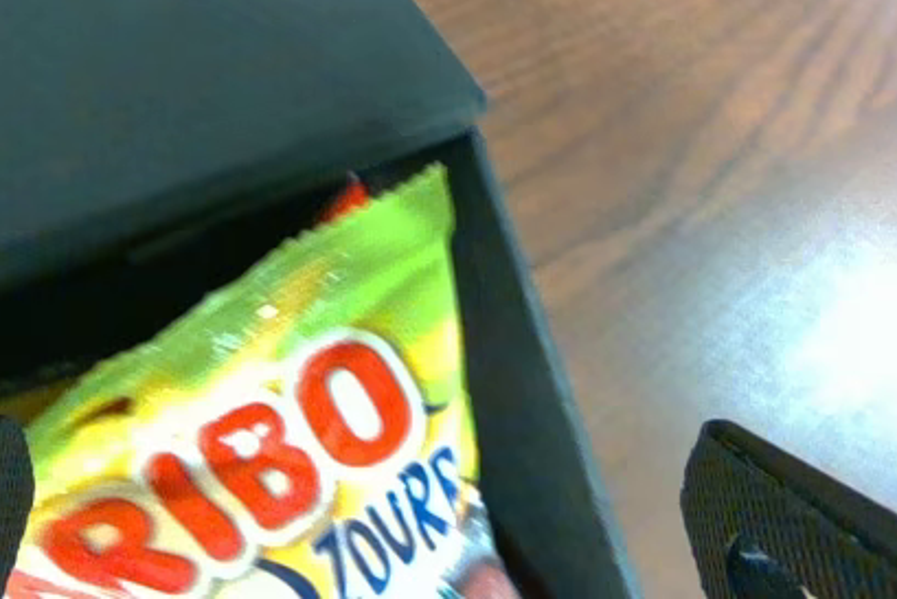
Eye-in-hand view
If only the right half of the picture were kept, would the lid at column 31, row 25 be cropped out? Answer in JSON. -> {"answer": "yes"}
Suppose a robot drags the lid at column 31, row 25 a little to the right. Relative to the image, is that away from the centre or toward the centre? Answer in JSON. -> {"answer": "toward the centre"}
